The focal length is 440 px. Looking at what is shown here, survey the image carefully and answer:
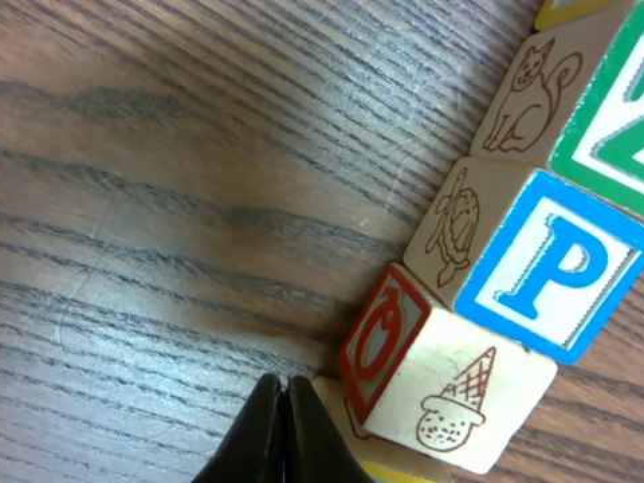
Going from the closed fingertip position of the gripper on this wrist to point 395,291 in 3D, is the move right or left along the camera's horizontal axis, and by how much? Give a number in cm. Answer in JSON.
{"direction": "right", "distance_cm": 2.6}

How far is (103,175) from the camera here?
9.7 centimetres

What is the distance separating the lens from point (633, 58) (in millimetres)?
77

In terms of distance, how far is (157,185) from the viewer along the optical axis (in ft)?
0.327

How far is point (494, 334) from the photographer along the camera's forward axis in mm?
87

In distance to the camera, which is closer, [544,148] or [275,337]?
[544,148]

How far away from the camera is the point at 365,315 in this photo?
0.363 feet

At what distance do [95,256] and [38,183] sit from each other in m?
0.022

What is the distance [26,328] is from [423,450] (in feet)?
0.325

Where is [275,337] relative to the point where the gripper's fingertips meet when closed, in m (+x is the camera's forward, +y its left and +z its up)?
(0.019, 0.003, 0.009)

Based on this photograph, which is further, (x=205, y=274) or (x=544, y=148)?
(x=205, y=274)

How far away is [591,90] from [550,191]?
0.058 feet

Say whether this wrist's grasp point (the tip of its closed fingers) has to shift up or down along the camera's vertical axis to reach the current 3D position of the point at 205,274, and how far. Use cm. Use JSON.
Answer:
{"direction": "up", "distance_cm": 2.6}

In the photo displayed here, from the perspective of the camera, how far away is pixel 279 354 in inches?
4.53

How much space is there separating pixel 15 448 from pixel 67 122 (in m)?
0.090

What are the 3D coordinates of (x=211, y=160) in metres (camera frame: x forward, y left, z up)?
(0.100, 0.026, 0.019)

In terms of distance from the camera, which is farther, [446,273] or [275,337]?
[275,337]

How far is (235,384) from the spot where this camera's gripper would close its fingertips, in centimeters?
2.6

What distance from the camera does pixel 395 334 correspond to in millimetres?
93

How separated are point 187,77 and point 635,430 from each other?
0.520 feet

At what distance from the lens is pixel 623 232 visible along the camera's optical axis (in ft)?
0.277

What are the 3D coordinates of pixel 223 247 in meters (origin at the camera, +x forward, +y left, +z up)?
(0.106, 0.024, -0.001)

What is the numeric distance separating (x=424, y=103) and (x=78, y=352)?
0.348 feet

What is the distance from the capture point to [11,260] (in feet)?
0.325

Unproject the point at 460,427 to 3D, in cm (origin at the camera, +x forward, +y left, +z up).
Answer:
(9.1, -2.8, -3.8)
